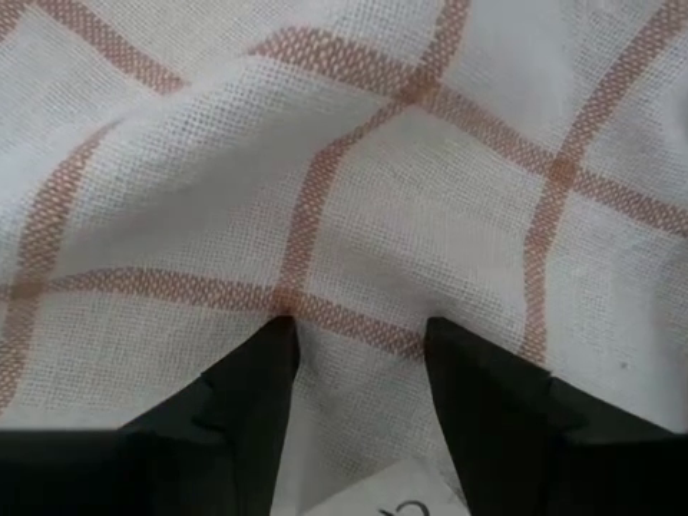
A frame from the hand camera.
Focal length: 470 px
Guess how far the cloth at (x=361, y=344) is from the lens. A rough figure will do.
4 in
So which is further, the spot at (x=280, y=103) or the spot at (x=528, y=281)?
The spot at (x=528, y=281)
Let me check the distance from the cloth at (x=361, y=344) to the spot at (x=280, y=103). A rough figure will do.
2 in
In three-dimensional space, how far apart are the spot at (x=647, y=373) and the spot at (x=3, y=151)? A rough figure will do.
6 in
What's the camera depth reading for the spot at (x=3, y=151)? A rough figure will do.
4 in
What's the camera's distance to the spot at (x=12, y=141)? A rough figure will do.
4 in
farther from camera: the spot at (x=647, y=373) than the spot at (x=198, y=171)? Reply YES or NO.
YES
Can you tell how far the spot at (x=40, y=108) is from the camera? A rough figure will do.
4 in
